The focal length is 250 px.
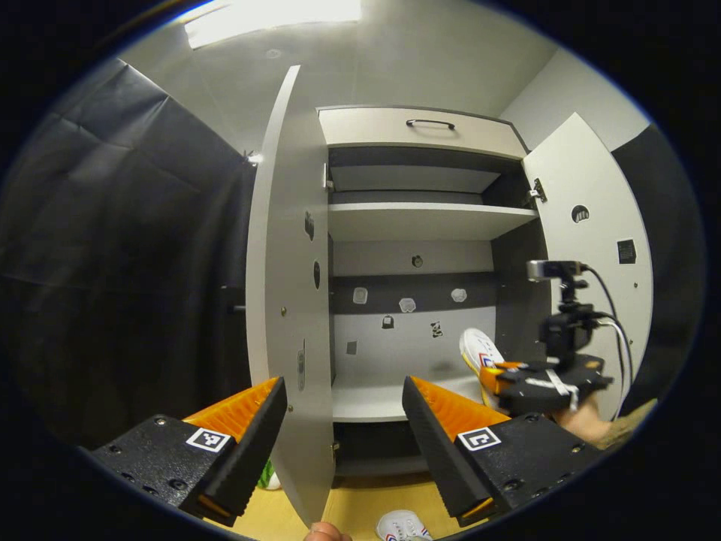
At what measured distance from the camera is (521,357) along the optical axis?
1.543 ft

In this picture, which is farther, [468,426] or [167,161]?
[167,161]

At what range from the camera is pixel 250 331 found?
139 mm

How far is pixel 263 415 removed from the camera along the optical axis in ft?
0.289

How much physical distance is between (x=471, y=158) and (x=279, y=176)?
485 millimetres

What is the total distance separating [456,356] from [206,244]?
34.40 inches

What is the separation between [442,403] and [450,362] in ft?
1.996

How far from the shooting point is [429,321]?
62.9 centimetres

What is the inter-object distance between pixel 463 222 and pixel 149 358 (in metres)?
0.878

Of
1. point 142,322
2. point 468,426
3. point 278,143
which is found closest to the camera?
point 468,426

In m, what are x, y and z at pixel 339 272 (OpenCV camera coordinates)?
(-0.055, 0.006, 0.644)

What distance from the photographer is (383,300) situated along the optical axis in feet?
2.088

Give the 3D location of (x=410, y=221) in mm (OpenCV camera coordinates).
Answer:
(105, -117, 486)

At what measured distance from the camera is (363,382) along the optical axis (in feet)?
1.946

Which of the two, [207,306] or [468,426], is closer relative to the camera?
[468,426]

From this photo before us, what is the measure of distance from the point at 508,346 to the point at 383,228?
493mm

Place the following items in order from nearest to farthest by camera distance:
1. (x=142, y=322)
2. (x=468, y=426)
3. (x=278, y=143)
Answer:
(x=468, y=426) < (x=278, y=143) < (x=142, y=322)

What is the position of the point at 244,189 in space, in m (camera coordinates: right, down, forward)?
(-0.473, -0.383, 0.858)

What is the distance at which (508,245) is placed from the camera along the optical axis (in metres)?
0.554

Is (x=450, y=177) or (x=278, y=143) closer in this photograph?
(x=278, y=143)

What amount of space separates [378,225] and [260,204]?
376 millimetres

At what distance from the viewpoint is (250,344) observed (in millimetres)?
139

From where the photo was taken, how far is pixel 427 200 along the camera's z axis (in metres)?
0.669
